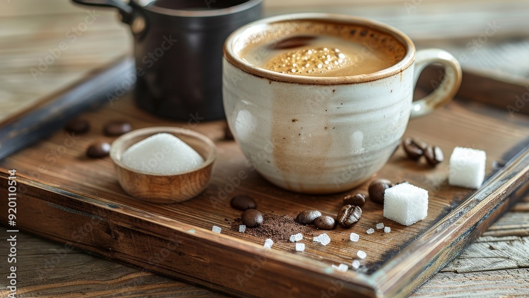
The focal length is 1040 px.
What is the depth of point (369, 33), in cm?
50.2
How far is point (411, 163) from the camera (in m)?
0.515
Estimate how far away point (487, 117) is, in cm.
56.6
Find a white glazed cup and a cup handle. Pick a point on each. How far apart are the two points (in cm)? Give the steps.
White glazed cup: at (326, 111), depth ≈ 45.0 cm
Cup handle: at (444, 85), depth ≈ 51.0 cm
Difference in the image plane ≈ 6.1 cm
Depth difference = 51.0 - 45.0 = 6.0 cm
Straight-line distance = √(difference in the image plane² + depth difference²) = √(6.1² + 6.0²) = 8.6 cm
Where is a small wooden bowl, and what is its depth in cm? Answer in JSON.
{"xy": [161, 181], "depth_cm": 46.4}
